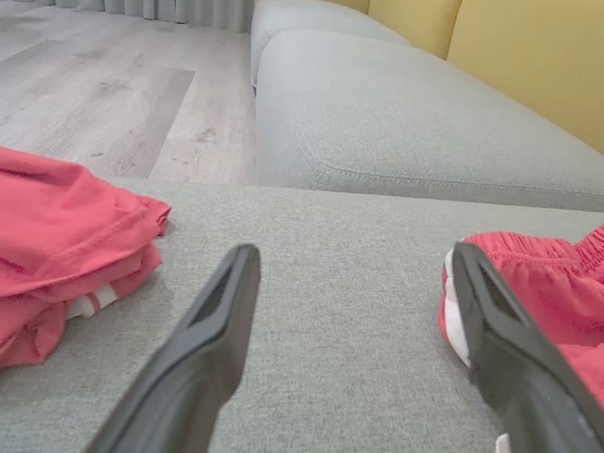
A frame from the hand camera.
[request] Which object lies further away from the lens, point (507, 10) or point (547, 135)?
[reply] Point (507, 10)
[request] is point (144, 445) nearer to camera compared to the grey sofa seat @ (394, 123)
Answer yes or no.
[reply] Yes
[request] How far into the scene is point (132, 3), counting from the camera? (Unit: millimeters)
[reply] 3399 millimeters
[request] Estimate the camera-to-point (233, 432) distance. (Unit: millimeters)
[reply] 201 millimeters
